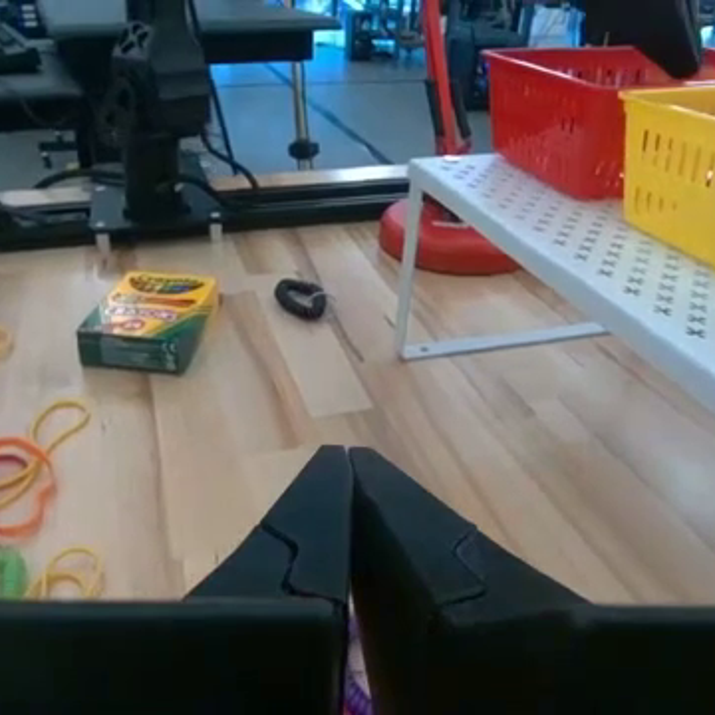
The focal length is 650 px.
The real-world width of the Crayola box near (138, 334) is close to 3.2 inches.
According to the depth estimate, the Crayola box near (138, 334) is 16.9 inches from the camera.
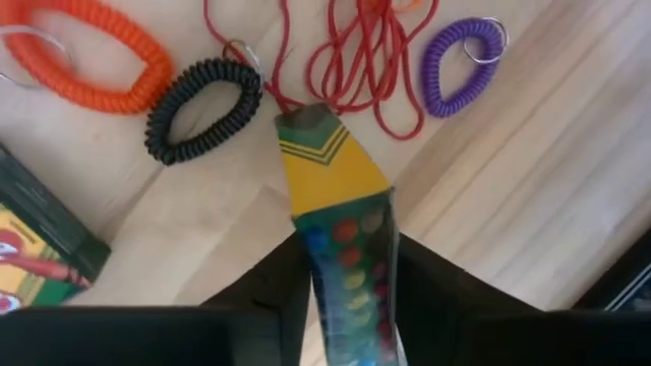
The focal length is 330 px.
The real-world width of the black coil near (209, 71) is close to 1.3 inches.
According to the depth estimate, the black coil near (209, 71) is 5.5 inches from the camera.
